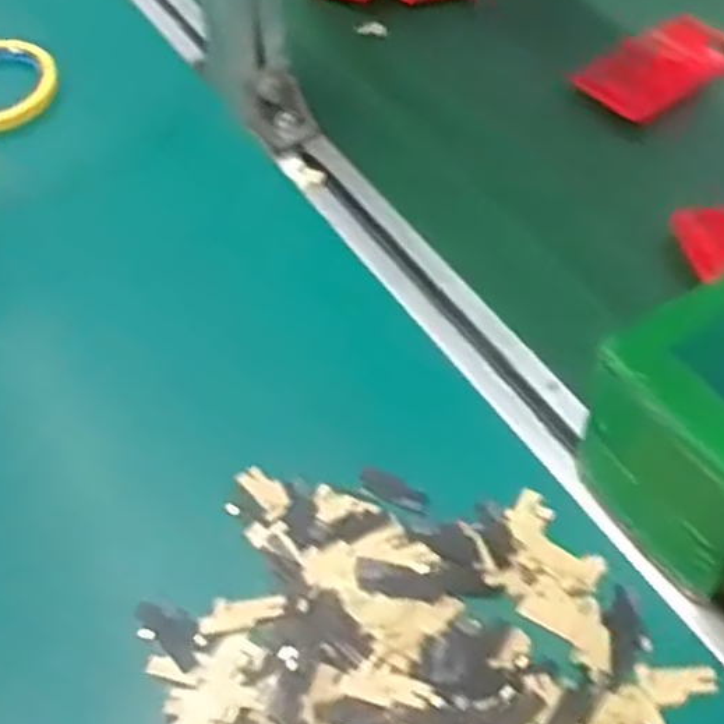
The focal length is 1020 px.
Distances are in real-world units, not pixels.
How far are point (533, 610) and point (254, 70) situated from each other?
389mm

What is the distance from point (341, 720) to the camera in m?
0.442

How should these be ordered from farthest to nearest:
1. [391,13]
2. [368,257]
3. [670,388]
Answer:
1. [391,13]
2. [368,257]
3. [670,388]

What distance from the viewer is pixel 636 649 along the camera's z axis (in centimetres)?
46.0

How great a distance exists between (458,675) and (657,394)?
15.1 cm

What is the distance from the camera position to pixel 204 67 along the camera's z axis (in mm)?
694

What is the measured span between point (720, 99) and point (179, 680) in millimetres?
512

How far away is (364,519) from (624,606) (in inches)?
5.11

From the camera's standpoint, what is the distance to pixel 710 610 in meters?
0.469

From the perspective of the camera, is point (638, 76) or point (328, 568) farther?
point (638, 76)

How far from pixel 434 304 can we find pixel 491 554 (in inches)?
6.42

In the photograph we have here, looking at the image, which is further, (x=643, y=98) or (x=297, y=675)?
(x=643, y=98)

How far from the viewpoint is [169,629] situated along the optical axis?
0.482m

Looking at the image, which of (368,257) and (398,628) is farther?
(368,257)

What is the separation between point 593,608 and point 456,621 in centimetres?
6.4

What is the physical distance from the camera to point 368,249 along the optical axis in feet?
2.026

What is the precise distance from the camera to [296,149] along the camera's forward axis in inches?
26.59

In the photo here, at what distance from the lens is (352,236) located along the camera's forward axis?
622 millimetres

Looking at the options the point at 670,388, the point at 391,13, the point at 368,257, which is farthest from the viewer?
the point at 391,13

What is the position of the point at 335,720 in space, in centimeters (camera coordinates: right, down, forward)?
(-1.2, 15.6, 44.2)

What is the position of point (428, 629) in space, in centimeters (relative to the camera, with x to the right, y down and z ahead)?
(3.1, 12.3, 46.5)

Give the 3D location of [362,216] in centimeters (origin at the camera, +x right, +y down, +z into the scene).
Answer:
(0.0, -8.9, 63.3)

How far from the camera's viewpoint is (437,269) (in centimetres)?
62.6
